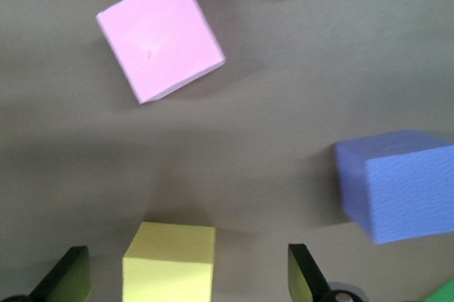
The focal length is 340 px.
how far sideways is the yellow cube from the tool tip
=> 0.019 m to the left
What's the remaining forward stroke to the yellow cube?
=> 0.060 m
